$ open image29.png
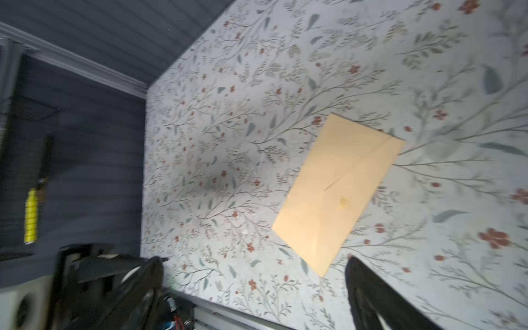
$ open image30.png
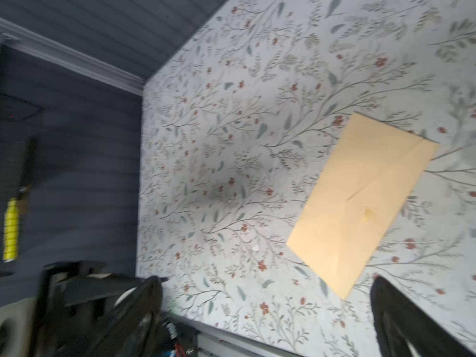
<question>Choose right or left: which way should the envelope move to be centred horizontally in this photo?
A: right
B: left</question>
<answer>B</answer>
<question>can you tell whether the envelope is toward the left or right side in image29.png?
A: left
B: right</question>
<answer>B</answer>
